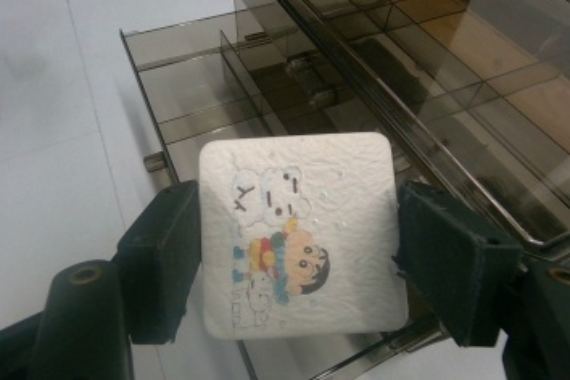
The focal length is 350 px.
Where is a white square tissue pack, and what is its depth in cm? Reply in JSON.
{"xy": [298, 192], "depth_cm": 8.5}
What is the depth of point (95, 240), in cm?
21.0
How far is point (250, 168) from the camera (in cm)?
8.6
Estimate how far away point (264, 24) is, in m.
0.20
